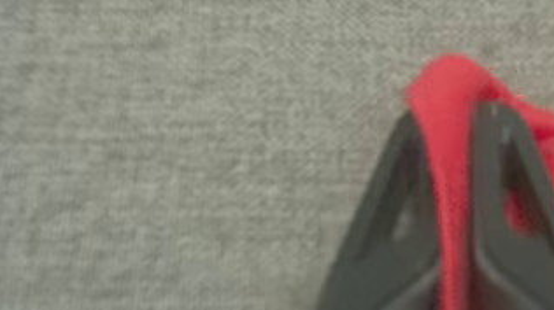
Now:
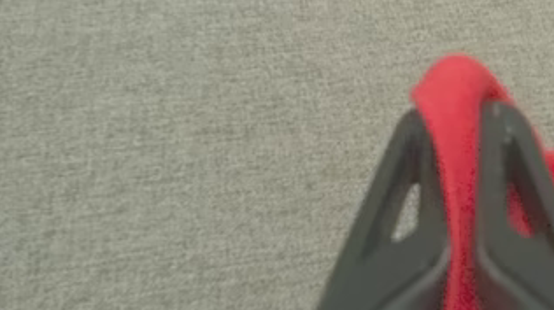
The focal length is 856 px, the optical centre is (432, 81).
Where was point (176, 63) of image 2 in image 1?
out of view
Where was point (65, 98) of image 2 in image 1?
out of view
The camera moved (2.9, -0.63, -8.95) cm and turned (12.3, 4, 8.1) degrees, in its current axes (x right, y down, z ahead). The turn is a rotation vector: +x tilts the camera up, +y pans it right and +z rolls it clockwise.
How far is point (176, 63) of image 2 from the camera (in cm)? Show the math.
Same point in image 1: out of view, so can't triangulate
Depth ≈ 22.8 cm
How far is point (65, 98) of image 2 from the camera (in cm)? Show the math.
Same point in image 1: out of view, so can't triangulate
Depth ≈ 21.9 cm
